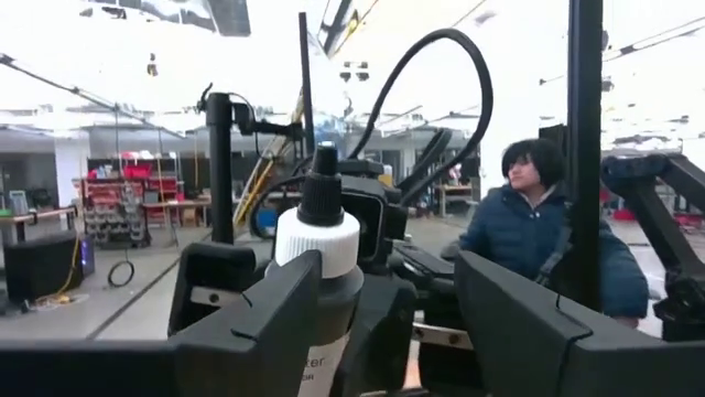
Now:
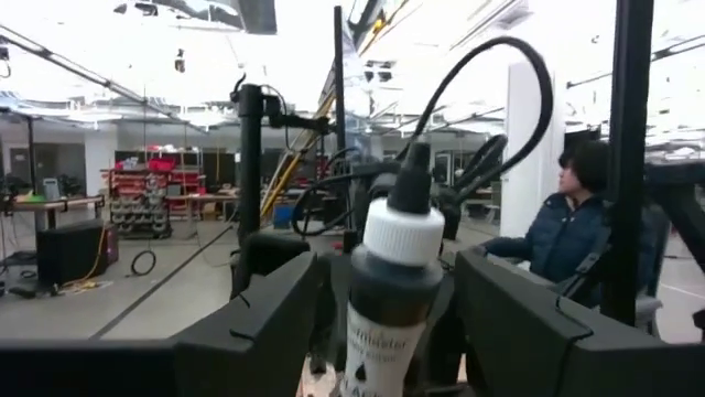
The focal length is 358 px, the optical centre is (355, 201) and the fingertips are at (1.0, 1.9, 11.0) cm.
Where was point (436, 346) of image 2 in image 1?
[377, 353]
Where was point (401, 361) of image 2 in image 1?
[321, 378]
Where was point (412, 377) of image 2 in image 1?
[339, 392]
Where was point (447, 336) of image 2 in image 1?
[390, 341]
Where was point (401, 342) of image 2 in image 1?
[319, 359]
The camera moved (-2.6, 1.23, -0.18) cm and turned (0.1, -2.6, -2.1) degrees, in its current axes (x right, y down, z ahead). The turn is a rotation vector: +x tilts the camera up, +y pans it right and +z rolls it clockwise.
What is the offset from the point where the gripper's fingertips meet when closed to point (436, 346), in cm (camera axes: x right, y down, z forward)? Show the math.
Same point in image 1: (377, 353)
Lens distortion: small
Corrected for the turn = (377, 353) rotated by (-0.1, 2.6, 2.1) degrees = (388, 355)
Disparity in x = 388 - 436 = -48 px
Pixels from centre = 388 - 355 = 33 px
Depth = (focal length · move right - pixels from centre · move ahead) / disparity = (358 · (-2.6) - 33 · (-0.18)) / (-48) = (-930.8 - (-5.94)) / (-48) = -924.86 / (-48) = 19.3 cm
Right of the camera = (x - centre x) · depth / focal length = (436 - 355) · 19.3 / 358 = 4.4 cm
Down from the camera = (y - centre y) · depth / focal length = (346 - 201) · 19.3 / 358 = 7.8 cm
From the fingertips = (right, down, depth) - fingertips = (4.4, 7.8, 19.3) - (1.0, 1.9, 11.0) = (3.4, 5.9, 8.3) cm
Between the fingers? no
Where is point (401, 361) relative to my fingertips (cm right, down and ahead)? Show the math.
Same point in image 1: (321, 378)
Lens distortion: small
Corrected for the turn = (321, 378) rotated by (-0.1, 2.6, 2.1) degrees = (331, 377)
Disparity in x = 331 - 401 = -70 px
Pixels from centre = 331 - 355 = -24 px
Depth = (focal length · move right - pixels from centre · move ahead) / disparity = (358 · (-2.6) - (-24) · (-0.18)) / (-70) = (-930.8 - 4.32) / (-70) = -935.12 / (-70) = 13.4 cm
Right of the camera = (x - centre x) · depth / focal length = (401 - 355) · 13.4 / 358 = 1.7 cm
Down from the camera = (y - centre y) · depth / focal length = (361 - 201) · 13.4 / 358 = 6.0 cm
From the fingertips = (right, down, depth) - fingertips = (1.7, 6.0, 13.4) - (1.0, 1.9, 11.0) = (0.7, 4.1, 2.4) cm
Between the fingers? no
